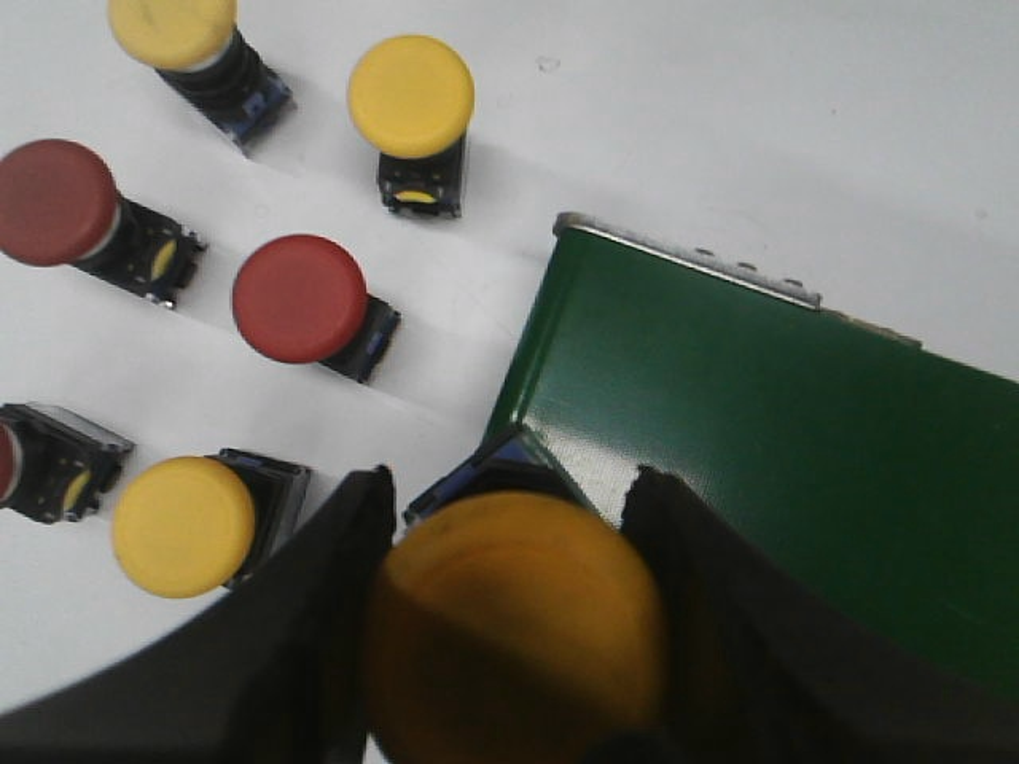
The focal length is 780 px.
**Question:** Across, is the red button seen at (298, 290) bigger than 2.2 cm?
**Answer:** yes

